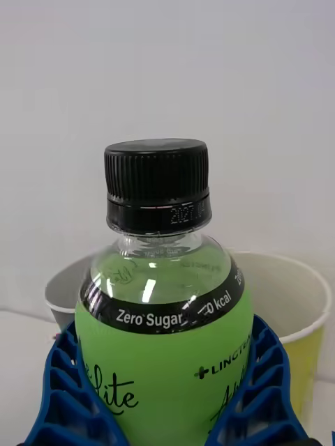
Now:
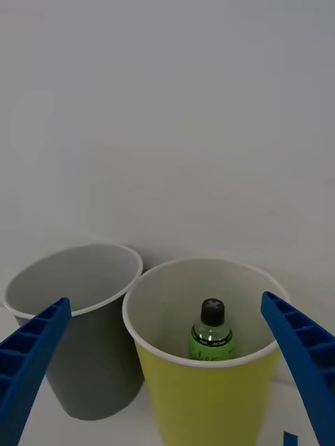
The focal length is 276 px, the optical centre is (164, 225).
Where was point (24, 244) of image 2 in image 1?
[58, 255]
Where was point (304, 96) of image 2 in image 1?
[324, 87]
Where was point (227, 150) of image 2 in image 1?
[252, 146]
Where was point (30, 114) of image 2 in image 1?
[63, 130]
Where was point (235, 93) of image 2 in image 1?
[256, 91]
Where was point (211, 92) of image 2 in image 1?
[232, 93]
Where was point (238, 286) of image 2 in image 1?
[272, 280]
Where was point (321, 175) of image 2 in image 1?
out of view
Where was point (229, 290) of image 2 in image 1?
[263, 285]
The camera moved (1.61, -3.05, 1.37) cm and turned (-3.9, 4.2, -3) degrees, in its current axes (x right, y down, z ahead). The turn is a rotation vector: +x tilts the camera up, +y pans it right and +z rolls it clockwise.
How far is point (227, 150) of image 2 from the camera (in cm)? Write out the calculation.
Same point in image 1: (252, 146)
Lens distortion: small
With the camera's turn undone = (252, 146) rotated by (3.9, -4.2, 3) degrees = (236, 131)
Parallax in y = 131 - 150 = -19 px
Pixels from centre = 131 - 225 = -94 px
Depth = (focal length · move down - pixels from centre · move ahead) / parallax = (276 · (-3.05) - (-94) · 1.37) / (-19) = (-841.8 - (-128.78)) / (-19) = -713.02 / (-19) = 37.5 cm
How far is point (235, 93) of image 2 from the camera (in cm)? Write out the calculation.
Same point in image 1: (256, 91)
Lens distortion: small
With the camera's turn undone = (256, 91) rotated by (3.9, -4.2, 3) degrees = (244, 75)
Parallax in y = 75 - 93 = -18 px
Pixels from centre = 75 - 225 = -150 px
Depth = (focal length · move down - pixels from centre · move ahead) / parallax = (276 · (-3.05) - (-150) · 1.37) / (-18) = (-841.8 - (-205.5)) / (-18) = -636.3 / (-18) = 35.3 cm
